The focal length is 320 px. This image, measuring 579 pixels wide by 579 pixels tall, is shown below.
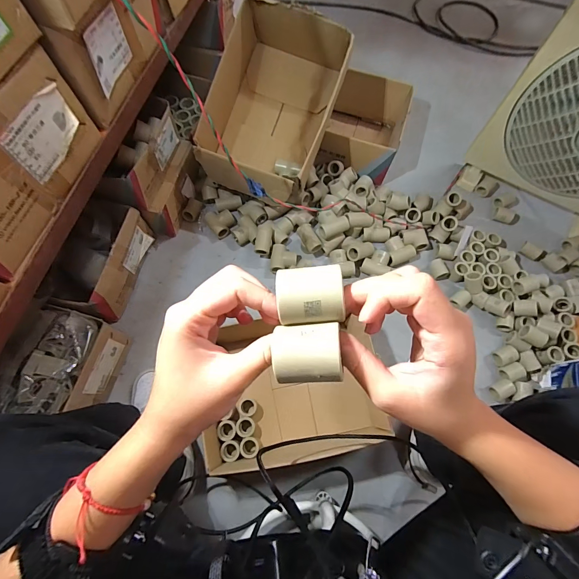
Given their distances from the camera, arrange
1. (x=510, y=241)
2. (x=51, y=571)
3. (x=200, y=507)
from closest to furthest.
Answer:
(x=51, y=571)
(x=200, y=507)
(x=510, y=241)

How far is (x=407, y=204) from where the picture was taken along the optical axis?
726mm

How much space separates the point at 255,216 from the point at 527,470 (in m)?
0.663

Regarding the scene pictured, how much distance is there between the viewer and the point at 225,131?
0.712m

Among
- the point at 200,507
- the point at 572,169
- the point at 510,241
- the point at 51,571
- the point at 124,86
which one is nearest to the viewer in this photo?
the point at 51,571

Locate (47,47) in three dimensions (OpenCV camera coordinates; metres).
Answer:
(-0.250, -0.250, 0.329)

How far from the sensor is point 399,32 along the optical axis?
963mm

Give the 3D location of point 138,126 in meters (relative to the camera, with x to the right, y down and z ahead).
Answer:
(-0.293, -0.316, 0.618)

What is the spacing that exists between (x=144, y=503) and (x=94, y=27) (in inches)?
19.09

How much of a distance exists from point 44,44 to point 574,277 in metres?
1.009

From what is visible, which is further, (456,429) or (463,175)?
(463,175)

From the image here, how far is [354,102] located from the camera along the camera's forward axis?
838mm

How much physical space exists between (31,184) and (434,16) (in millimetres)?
1221

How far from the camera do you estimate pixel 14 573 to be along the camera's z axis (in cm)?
16.9

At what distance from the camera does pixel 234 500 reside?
1.841ft

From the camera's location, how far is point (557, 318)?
0.664 meters

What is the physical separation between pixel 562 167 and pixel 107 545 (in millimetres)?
910

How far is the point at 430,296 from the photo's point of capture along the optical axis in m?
0.152

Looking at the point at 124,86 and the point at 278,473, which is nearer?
the point at 124,86

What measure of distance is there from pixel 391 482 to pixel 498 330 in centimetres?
38.8

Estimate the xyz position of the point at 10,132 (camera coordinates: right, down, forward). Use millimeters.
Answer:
(-271, -152, 311)

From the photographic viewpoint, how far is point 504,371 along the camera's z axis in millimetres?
641
